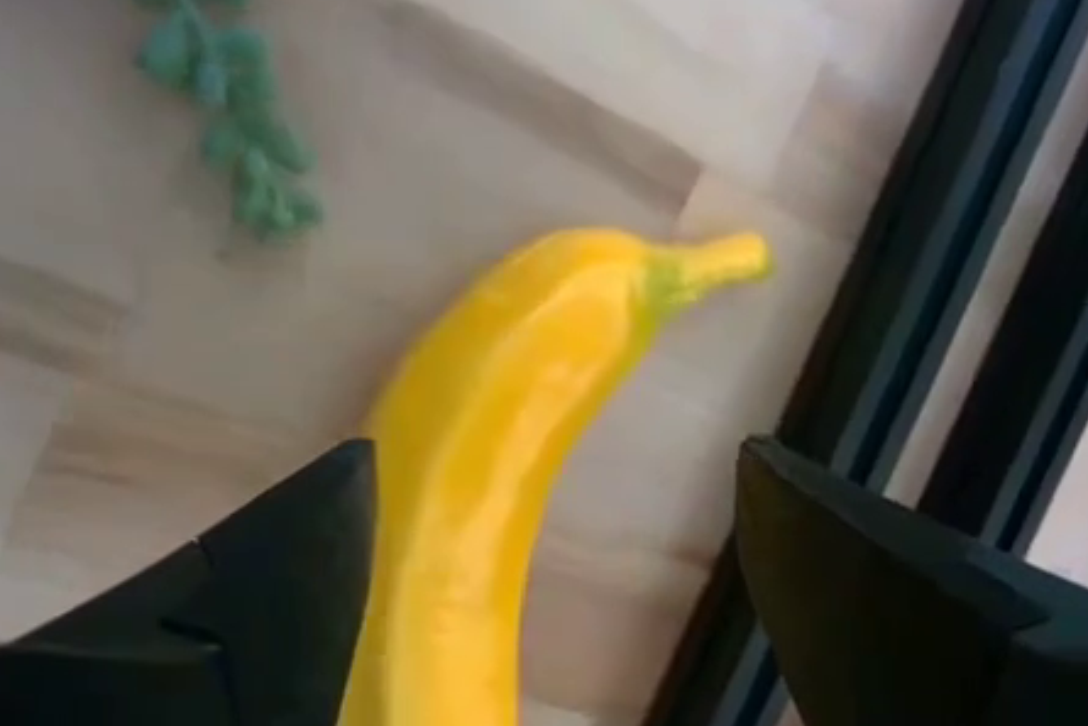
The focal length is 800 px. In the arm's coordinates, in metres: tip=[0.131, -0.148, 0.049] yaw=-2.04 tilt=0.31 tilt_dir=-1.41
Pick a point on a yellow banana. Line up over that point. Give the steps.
Yellow banana: pixel (512, 372)
Where the gripper would land: (485, 397)
Error right in the picture ~ 0.006 m
Error up in the picture ~ 0.005 m
Picture right, in the arm's axes = (cos(yaw), sin(yaw)) = (cos(-2.04), sin(-2.04)) = (-0.452, -0.892)
Picture up, in the arm's axes = (-sin(yaw), cos(yaw)) = (0.892, -0.452)
Move = error right * picture right + error up * picture up = 0.006 * (-0.452, -0.892) + 0.005 * (0.892, -0.452) = (0.002, -0.008) m
Target = tip + move = (0.131, -0.148) + (0.002, -0.008) = (0.133, -0.156) m
Distance to move = sqrt(0.002**2 + (-0.008)**2) = 0.008 m
Already lined up (within 0.02 m)? 0.008 < 0.02, so yes
